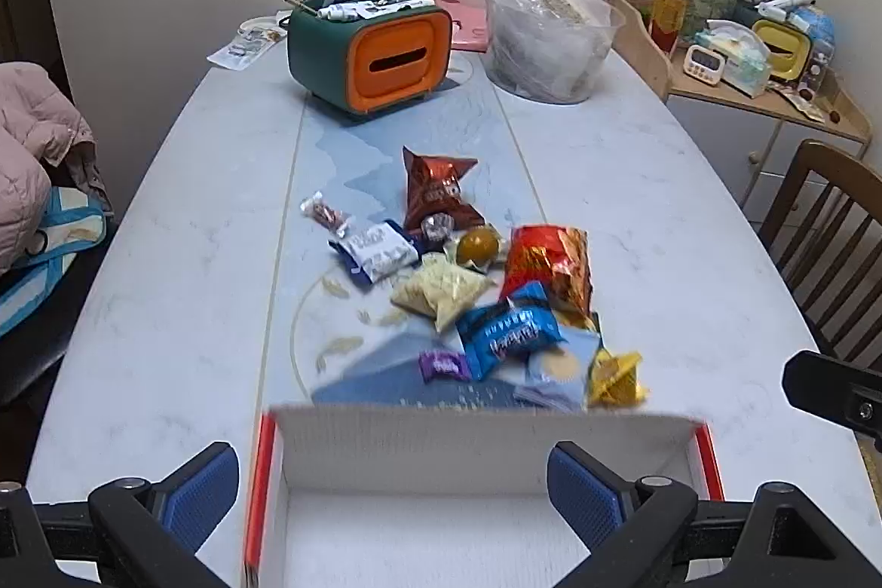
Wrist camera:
The blue packet seen at x=522, y=325 is at a depth of 46 cm.
The true width of the blue packet seen at x=522, y=325 is 5 cm.
At its longest, the blue packet seen at x=522, y=325 measures roughly 8 cm.
Along the camera's viewing axis, the small purple candy wrapper is 47 cm out.
